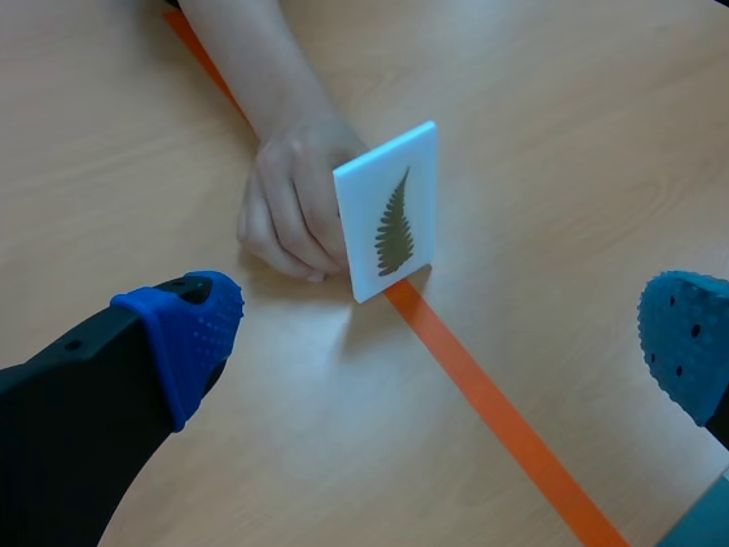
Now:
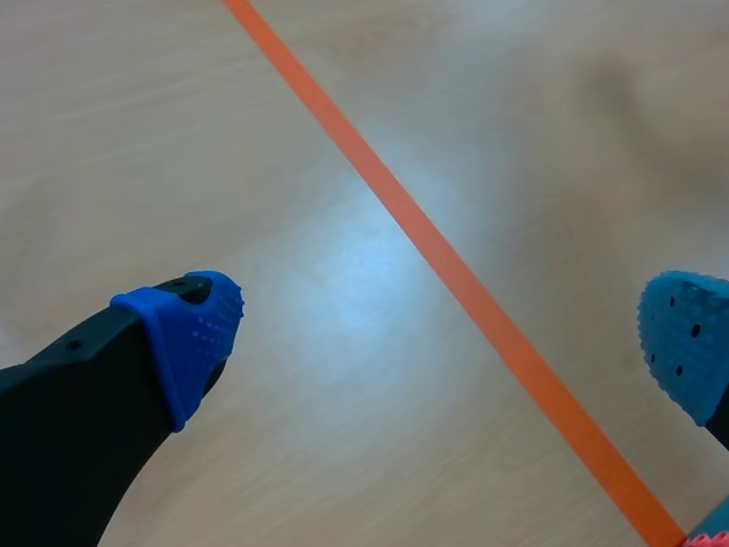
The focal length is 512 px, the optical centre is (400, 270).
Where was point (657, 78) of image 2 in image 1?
[609, 121]
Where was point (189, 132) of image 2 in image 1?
[169, 190]
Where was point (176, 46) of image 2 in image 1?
[156, 106]
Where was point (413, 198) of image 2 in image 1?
hidden
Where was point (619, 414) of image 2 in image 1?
[576, 445]
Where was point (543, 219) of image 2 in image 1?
[503, 262]
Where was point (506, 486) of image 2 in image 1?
[471, 520]
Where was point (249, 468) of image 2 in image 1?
[228, 512]
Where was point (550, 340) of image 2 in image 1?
[511, 377]
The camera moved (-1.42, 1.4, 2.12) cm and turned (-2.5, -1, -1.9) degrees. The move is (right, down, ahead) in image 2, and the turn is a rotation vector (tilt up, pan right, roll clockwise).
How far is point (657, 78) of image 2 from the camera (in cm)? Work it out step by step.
Same point in image 1: (609, 121)
Lens distortion: small
With the camera's turn undone = (609, 121) rotated by (2.5, 1, 1.9) degrees = (628, 103)
Parallax in x = 628 - 657 = -29 px
Pixels from centre = 628 - 400 = 228 px
Depth = (focal length · move right - pixels from centre · move ahead) / parallax = (512 · (-1.42) - 228 · 2.12) / (-29) = (-727.04 - 483.36) / (-29) = -1210.4 / (-29) = 41.7 cm
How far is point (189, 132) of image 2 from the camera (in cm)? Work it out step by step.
Same point in image 1: (169, 190)
Lens distortion: small
With the camera's turn undone = (169, 190) rotated by (2.5, 1, 1.9) degrees = (181, 160)
Parallax in y = 160 - 132 = 28 px
Pixels from centre = 160 - 270 = -110 px
Depth = (focal length · move down - pixels from centre · move ahead) / parallax = (512 · 1.4 - (-110) · 2.12) / 28 = (716.8 - (-233.2)) / 28 = 950 / 28 = 33.9 cm
